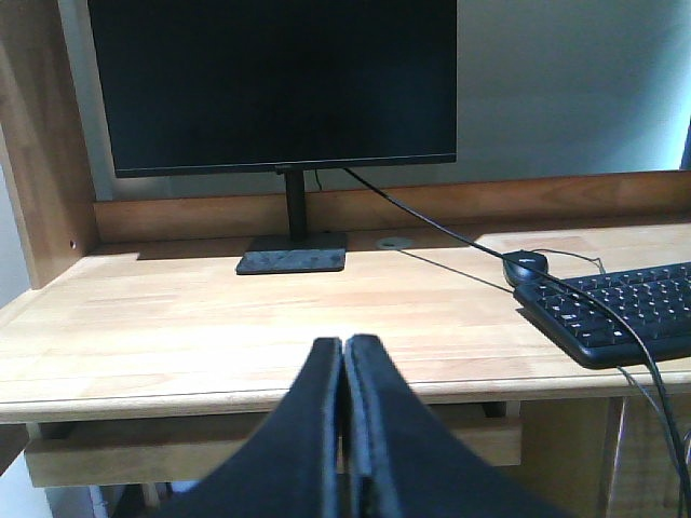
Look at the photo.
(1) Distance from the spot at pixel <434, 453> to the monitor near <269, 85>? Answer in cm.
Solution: 78.3 cm
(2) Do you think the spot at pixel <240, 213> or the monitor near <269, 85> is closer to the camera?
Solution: the monitor near <269, 85>
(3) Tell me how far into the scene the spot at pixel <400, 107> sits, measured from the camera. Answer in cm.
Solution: 80.9 cm
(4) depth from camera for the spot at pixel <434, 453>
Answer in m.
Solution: 0.072 m
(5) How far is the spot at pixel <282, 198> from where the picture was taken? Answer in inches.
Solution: 39.7 in
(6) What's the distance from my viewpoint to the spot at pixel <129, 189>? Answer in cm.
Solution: 104.1 cm
